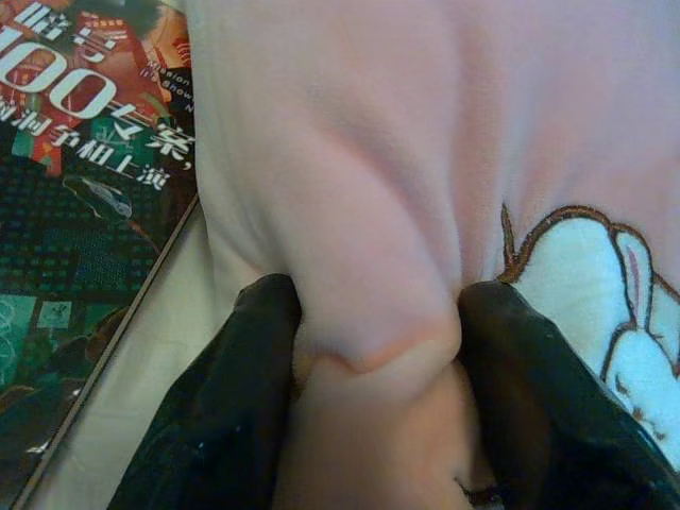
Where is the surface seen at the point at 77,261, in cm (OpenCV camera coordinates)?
(-7.9, 0.1, 12.9)

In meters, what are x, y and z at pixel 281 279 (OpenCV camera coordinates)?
(-0.012, 0.004, 0.084)

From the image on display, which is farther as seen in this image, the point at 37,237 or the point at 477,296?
the point at 37,237

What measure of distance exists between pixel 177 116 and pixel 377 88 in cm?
10.1

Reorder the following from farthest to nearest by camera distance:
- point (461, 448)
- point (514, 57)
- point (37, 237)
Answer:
point (37, 237)
point (514, 57)
point (461, 448)

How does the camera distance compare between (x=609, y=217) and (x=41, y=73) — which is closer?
(x=609, y=217)

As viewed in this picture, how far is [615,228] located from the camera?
110 mm

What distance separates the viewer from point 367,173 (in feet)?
0.276

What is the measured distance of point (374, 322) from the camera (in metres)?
0.076

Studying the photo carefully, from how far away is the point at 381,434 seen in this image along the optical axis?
2.78 inches

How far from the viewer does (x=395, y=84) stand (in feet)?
0.295

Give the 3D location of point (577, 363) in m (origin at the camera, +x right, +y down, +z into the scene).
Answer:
(0.036, 0.016, 0.065)

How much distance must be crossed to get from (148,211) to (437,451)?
11.5 cm

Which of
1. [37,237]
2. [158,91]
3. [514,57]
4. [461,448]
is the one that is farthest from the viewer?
[158,91]

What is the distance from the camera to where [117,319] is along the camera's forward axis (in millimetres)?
128

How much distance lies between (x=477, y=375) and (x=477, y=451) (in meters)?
0.013

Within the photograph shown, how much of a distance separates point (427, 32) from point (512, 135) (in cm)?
3.0

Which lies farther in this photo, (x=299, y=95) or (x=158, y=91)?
(x=158, y=91)

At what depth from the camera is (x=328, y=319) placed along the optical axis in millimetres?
76

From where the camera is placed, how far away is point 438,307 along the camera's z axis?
80 mm

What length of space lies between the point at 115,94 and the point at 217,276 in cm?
8.3

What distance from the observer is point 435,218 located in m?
0.085

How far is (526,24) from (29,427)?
15.8 centimetres
